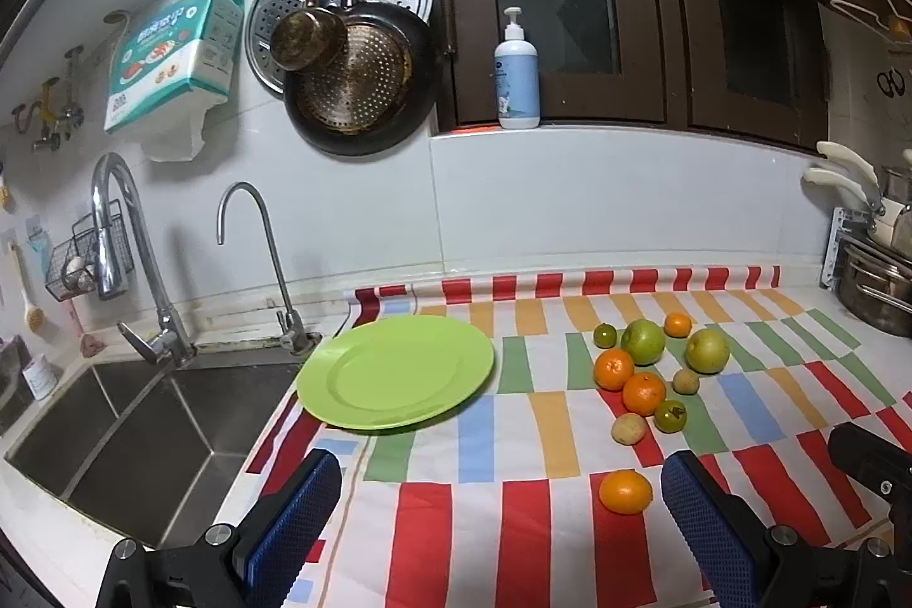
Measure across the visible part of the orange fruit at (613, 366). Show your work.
Physical span ≈ 4.2 cm
Opposite edges: (599, 385), (626, 351)
Span in pixels = sqrt((626 - 599)^2 + (385 - 351)^2) = 43 px
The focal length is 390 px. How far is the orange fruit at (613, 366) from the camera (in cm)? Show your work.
Depth = focal length * physical span / span in pixels = 390 * 4.2 / 43 = 38.1 cm
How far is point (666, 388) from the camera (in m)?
0.373
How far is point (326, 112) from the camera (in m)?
0.411
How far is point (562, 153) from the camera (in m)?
0.495
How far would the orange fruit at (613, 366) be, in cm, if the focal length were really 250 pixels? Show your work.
Depth = focal length * physical span / span in pixels = 250 * 4.2 / 43 = 24.4 cm
